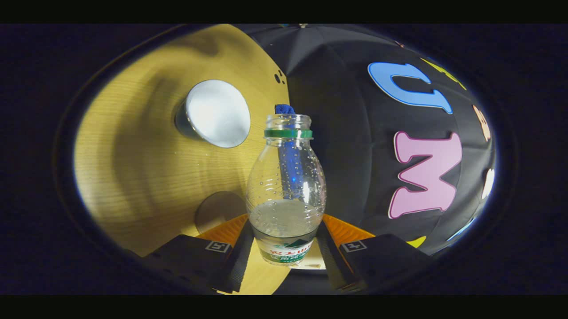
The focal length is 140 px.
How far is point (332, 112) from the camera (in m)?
0.424
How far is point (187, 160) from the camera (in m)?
0.121
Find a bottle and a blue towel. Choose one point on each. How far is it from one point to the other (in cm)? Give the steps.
Bottle: at (286, 178), depth ≈ 9.1 cm
Blue towel: at (289, 154), depth ≈ 9.2 cm
Offset across the image ≈ 1.9 cm
Depth offset = 9.2 - 9.1 = 0.1 cm
Total distance = √(offset across the image² + depth offset²) = √(1.9² + 0.1²) = 1.9 cm
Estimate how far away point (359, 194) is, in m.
0.405
